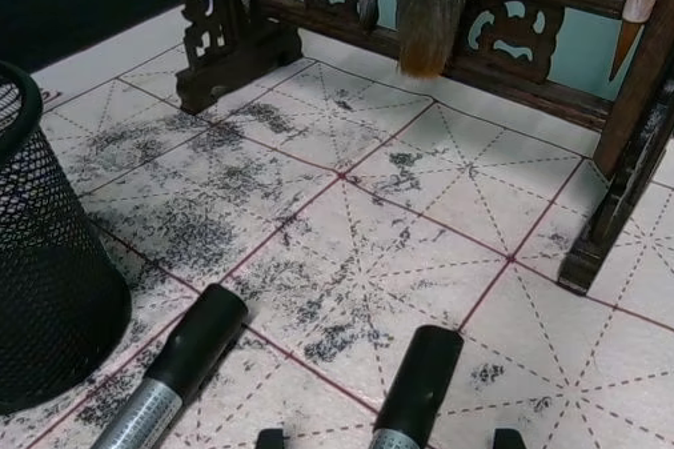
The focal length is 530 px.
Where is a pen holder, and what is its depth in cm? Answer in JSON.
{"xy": [8, 240], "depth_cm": 15.8}
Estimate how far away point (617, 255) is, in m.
0.248
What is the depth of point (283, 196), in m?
0.275
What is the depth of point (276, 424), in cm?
19.3
